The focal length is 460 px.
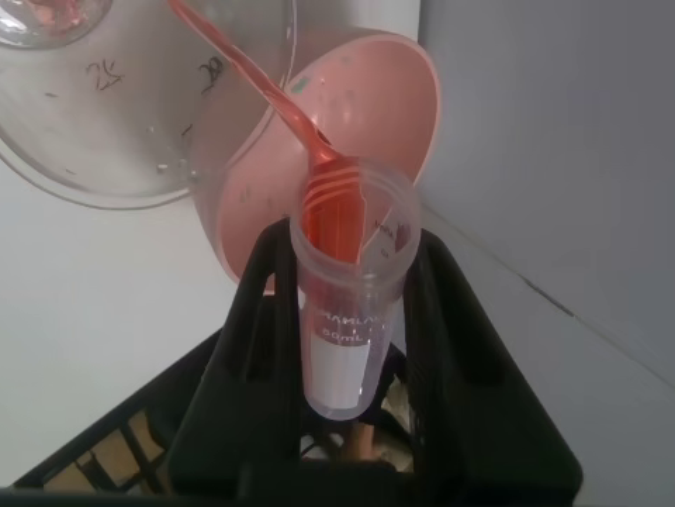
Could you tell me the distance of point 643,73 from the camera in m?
0.236

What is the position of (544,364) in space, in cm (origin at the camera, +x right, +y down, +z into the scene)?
(19.8, 10.6, 44.6)

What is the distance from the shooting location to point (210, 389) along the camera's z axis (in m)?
0.077

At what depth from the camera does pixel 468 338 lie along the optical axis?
0.291ft

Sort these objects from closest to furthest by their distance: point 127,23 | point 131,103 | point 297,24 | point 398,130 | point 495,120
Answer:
1. point 127,23
2. point 131,103
3. point 297,24
4. point 398,130
5. point 495,120

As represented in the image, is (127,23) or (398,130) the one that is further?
(398,130)

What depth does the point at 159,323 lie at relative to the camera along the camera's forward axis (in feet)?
1.071

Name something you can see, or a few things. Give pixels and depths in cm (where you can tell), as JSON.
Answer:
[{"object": "beaker", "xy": [103, 127]}, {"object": "red tube", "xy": [349, 303], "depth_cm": 11.2}]

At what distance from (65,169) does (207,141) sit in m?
0.071

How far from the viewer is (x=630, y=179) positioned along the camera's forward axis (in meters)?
0.275

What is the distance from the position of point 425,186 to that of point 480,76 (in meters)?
0.139

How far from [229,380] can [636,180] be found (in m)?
0.281

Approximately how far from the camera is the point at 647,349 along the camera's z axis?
1.124 feet

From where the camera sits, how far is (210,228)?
206 mm

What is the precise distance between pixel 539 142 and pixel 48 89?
0.284m

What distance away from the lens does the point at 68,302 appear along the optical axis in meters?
0.257

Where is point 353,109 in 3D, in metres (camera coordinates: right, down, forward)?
(0.010, -0.090, 0.288)

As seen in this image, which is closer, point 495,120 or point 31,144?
point 31,144
